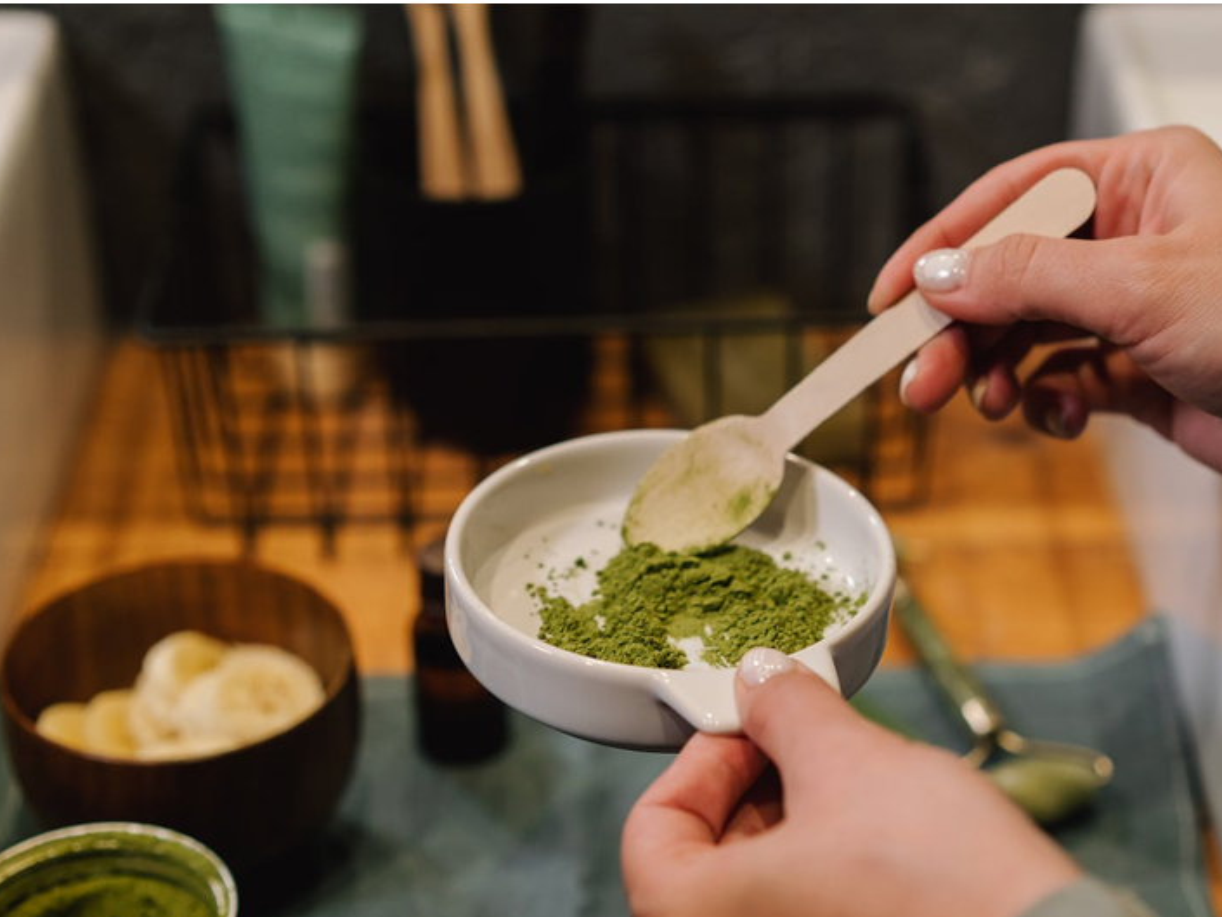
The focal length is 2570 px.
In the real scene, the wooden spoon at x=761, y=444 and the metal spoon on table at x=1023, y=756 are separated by 210 mm, point to point.
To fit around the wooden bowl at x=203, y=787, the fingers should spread 106 mm.
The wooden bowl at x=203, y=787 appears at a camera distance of 726 mm.
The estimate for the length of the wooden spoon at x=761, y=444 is 153 mm.
